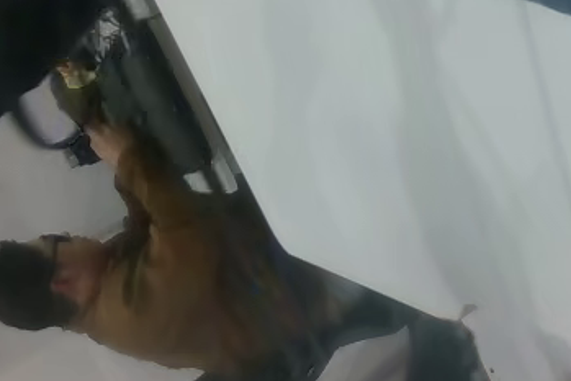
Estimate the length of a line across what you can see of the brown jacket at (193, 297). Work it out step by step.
True size ≈ 42.2 cm
Edge pixels: (158, 362), (243, 209)
Size in pixels = sqrt((243 - 158)^2 + (362 - 209)^2) = 175 px
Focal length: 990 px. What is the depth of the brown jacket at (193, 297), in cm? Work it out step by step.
Depth = focal length * true size / size in pixels = 990 * 42.2 / 175 = 238.7 cm
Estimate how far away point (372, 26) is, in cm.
51.7
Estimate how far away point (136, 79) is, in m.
1.996
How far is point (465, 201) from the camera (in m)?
0.526
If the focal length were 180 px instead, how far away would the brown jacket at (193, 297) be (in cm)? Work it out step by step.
Depth = focal length * true size / size in pixels = 180 * 42.2 / 175 = 43.4 cm
